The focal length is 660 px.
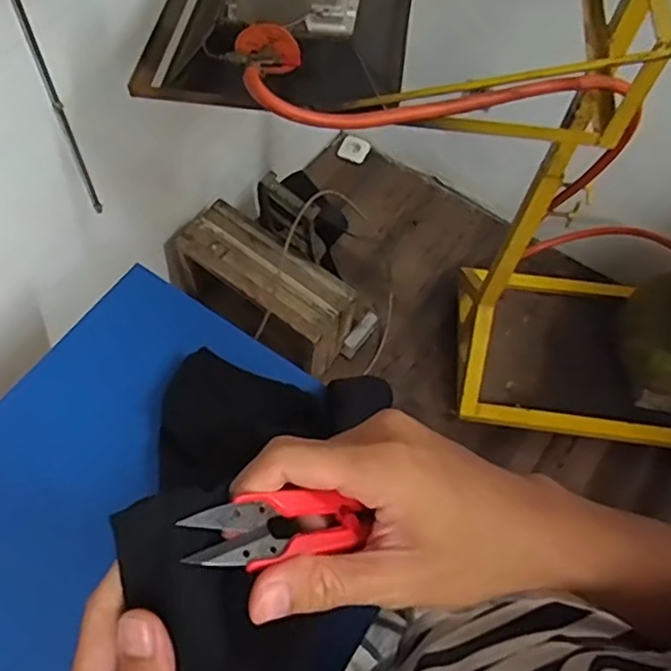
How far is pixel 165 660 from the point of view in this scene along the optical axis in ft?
0.763

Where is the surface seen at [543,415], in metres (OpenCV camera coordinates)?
(0.461, 0.176, 1.555)

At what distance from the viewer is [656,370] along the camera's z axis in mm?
1468

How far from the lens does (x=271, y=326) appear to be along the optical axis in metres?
1.631

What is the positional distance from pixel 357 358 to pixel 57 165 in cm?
89.2

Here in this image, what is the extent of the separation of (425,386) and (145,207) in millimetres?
796

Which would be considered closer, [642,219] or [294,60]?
[294,60]

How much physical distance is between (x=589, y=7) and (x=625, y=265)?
0.951 metres

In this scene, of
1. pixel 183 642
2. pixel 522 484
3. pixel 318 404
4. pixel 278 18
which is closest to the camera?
pixel 183 642

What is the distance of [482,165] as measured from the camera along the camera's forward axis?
178.3cm

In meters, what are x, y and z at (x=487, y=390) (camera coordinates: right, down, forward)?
(0.342, 0.121, 1.567)

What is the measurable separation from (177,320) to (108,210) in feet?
1.758

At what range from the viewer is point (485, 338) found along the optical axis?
1.499 metres

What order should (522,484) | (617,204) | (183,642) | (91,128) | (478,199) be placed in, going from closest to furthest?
(183,642) < (522,484) < (91,128) < (617,204) < (478,199)

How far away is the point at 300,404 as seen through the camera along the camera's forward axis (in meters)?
0.748

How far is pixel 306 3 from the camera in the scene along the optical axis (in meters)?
0.681

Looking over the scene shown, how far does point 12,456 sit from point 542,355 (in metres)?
1.219

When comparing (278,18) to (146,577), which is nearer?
(146,577)

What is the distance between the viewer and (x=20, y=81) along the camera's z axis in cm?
92.9

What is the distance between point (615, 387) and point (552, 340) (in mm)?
175

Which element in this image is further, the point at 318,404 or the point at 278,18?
the point at 318,404

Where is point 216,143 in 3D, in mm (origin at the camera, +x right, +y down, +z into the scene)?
(-282, -453, 1498)

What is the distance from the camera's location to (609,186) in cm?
154.8
